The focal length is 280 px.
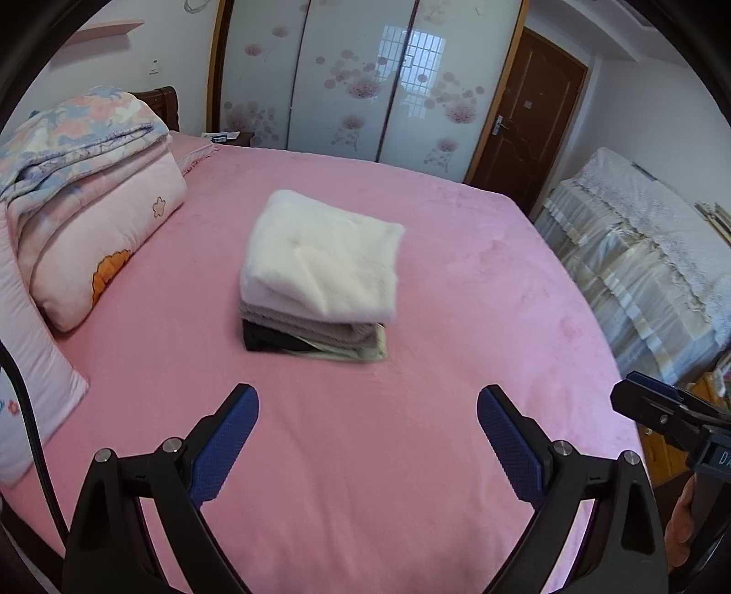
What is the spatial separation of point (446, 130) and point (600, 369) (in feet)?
6.359

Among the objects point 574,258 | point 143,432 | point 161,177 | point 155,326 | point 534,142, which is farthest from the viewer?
point 534,142

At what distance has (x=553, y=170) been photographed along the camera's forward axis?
244.0 centimetres

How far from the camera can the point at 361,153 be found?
1.966 m

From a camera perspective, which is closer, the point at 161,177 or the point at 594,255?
the point at 161,177

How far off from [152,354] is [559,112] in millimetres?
3727

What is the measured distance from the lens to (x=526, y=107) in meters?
2.030

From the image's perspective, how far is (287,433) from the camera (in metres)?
0.405

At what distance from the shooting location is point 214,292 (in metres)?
0.586

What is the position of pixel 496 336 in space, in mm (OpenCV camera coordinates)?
(331, 77, 651)

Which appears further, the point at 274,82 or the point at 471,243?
the point at 274,82

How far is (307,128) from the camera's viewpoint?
1877 millimetres

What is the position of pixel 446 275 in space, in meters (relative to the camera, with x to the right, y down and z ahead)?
(0.240, -0.090, 0.802)

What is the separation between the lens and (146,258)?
0.606 meters

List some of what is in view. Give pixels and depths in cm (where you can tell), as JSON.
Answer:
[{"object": "floral blue-and-pink blanket", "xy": [78, 133]}, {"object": "smooth pink plush cover", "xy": [457, 320], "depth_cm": 67.0}, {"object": "brown wooden door", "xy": [530, 119], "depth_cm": 211.9}]

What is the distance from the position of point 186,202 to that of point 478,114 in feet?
6.853

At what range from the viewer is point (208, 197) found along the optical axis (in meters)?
0.888

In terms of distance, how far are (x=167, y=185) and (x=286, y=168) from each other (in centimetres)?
63.1
